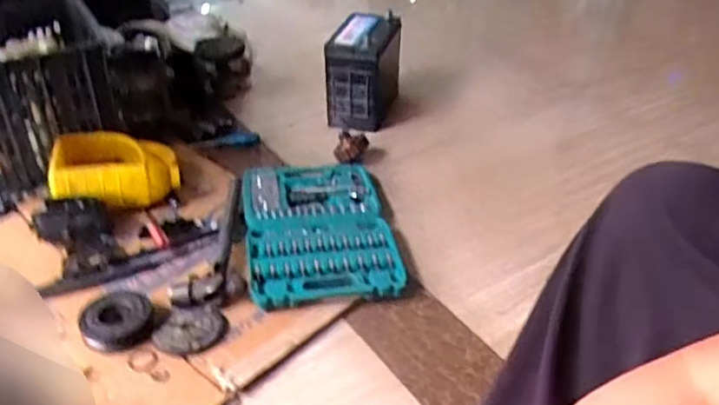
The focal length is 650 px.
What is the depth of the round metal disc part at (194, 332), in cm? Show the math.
Edges: (152, 334), (227, 326)
Physical size: about 11.5 cm
Size in pixels = sqrt((227 - 152)^2 + (334 - 326)^2) = 75 px
Depth = focal length * physical size / size in pixels = 650 * 11.5 / 75 = 99.7 cm
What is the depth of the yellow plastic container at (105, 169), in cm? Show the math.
Edges: (48, 161), (181, 179)
Physical size: about 25.2 cm
Size in pixels = sqrt((181 - 48)^2 + (179 - 161)^2) = 134 px
Depth = focal length * physical size / size in pixels = 650 * 25.2 / 134 = 122.2 cm
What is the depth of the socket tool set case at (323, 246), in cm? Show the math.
Edges: (245, 245), (398, 246)
Physical size: about 28.1 cm
Size in pixels = sqrt((398 - 245)^2 + (246 - 245)^2) = 153 px
Depth = focal length * physical size / size in pixels = 650 * 28.1 / 153 = 119.4 cm
